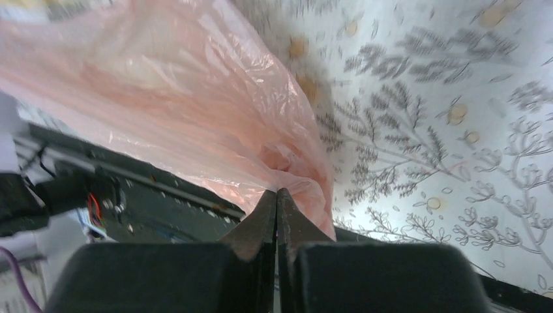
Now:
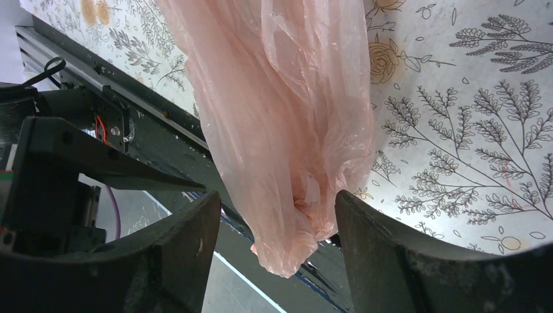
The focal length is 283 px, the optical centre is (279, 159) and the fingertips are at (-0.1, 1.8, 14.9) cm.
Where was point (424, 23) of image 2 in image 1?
[324, 60]
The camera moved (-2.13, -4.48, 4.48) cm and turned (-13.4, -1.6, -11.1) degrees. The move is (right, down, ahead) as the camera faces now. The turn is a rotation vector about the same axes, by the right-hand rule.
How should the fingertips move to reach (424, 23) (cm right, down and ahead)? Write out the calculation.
Same point in image 1: (324, 60)
Lens distortion: small
Corrected for the turn = (324, 60) rotated by (13.4, 1.6, 11.1) degrees = (365, -10)
Parallax in x = 365 − 424 = -59 px
Pixels from centre = 365 − 279 = 86 px
Depth = (focal length × move right − pixels from centre × move ahead) ÷ parallax = (283 × (-2.13) − 86 × 4.48) ÷ (-59) = (-602.79 − 385.28) ÷ (-59) = -988.07 ÷ (-59) = 16.7 cm
Right of the camera ≈ 8.7 cm
Down from the camera ≈ -8.2 cm
Offset = (right, down, depth) − fingertips = (8.7, -8.2, 16.7) − (-0.1, 1.8, 14.9) = (8.8, -10.0, 1.8) cm
Is that point where the fingertips would close? no
